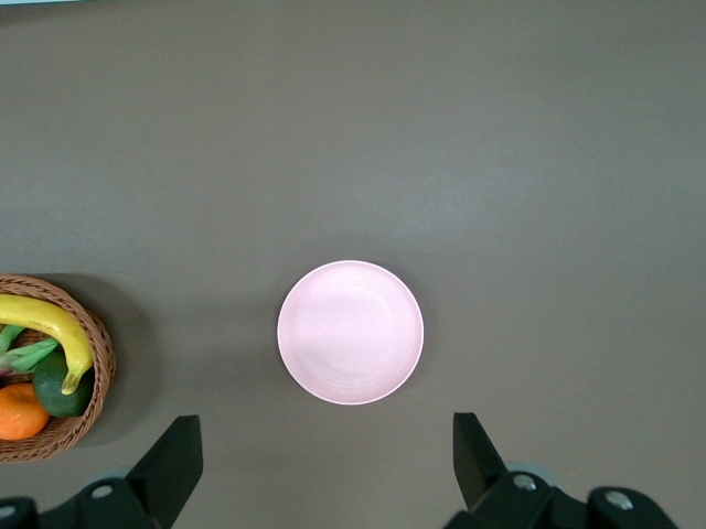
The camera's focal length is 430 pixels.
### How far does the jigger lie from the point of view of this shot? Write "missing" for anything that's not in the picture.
missing

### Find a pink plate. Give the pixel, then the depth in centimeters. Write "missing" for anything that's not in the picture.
(350, 330), 59.7 cm

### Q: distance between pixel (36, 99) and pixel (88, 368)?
38.7 cm

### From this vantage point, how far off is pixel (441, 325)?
59.9 cm

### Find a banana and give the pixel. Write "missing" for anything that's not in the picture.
(49, 330)

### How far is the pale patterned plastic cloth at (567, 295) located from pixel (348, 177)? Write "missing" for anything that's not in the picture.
missing

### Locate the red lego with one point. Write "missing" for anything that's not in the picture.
missing

